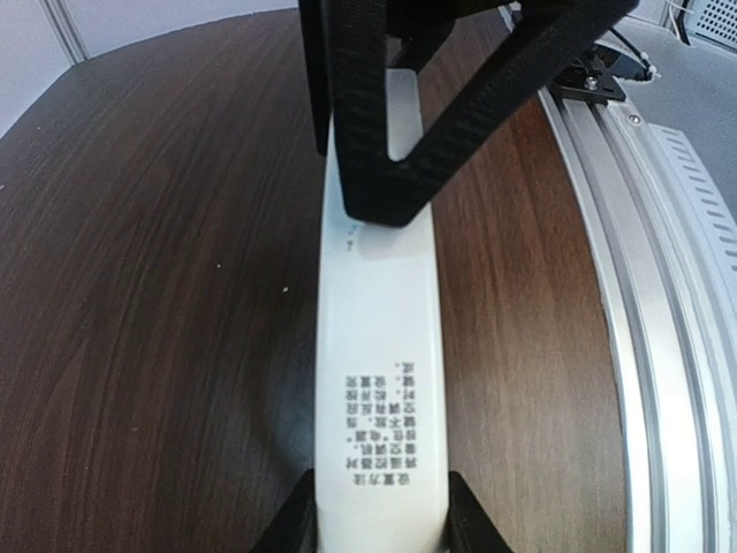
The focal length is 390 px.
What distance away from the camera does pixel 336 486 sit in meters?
0.073

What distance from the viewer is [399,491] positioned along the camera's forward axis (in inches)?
2.85

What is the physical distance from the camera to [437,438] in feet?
0.252

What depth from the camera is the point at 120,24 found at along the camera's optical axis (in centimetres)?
46.4

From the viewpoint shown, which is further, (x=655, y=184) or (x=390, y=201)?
(x=655, y=184)

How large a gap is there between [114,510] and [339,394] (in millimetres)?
142

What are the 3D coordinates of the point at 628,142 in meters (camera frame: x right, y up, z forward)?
(0.183, 0.106, 0.230)

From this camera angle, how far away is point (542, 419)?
14.2 cm

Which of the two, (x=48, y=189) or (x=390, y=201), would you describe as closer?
(x=390, y=201)

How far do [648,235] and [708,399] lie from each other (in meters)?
0.099

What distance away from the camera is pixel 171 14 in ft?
1.506

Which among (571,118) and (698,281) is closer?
(698,281)

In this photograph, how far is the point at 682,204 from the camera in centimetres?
19.7

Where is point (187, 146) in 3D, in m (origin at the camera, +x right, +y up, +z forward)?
(-0.144, 0.106, 0.254)

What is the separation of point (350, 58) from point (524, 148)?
202 millimetres

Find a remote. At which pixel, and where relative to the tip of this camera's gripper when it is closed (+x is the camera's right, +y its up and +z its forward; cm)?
(379, 312), offset (-0.1, 4.7, -0.6)

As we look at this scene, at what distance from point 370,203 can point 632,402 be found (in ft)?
0.474

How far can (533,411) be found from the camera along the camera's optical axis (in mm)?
144
